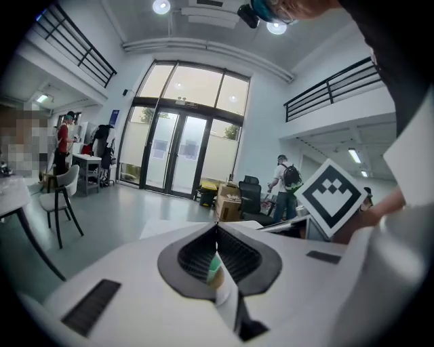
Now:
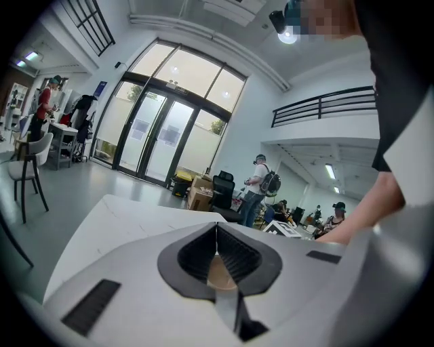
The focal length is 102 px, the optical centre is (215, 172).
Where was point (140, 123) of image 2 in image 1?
[159, 142]
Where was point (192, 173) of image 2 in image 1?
[216, 182]
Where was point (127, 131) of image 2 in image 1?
[148, 152]
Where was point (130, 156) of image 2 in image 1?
[155, 175]
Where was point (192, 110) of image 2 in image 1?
[205, 121]
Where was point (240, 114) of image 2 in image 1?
[252, 115]
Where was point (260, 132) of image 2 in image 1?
[275, 129]
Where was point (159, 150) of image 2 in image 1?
[181, 164]
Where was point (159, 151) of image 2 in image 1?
[181, 166]
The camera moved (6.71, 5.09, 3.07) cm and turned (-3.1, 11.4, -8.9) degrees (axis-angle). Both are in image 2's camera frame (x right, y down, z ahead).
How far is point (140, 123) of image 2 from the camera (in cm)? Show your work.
In image 1: (159, 142)
Lens distortion: too large to triangulate
Depth by eye ≈ 217.4 cm
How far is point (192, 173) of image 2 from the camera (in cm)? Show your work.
In image 1: (216, 182)
Lens distortion: small
Corrected for the turn = (216, 182) rotated by (3.1, -11.4, 8.9) degrees = (194, 175)
Disparity in x = 194 - 192 = 2 px, too small to triangulate
Depth by eye ≈ 287.8 cm
